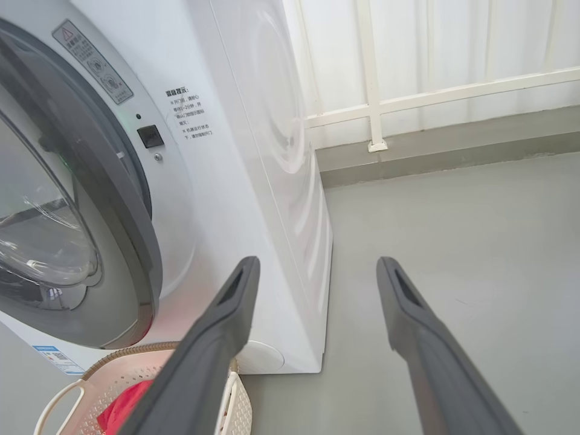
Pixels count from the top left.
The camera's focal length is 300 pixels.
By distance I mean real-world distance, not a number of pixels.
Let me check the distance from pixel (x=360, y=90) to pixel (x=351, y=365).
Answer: 93 centimetres
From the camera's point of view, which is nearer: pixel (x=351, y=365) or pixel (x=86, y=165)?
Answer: That would be pixel (x=86, y=165).
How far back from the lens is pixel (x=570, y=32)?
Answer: It's about 91 centimetres away.
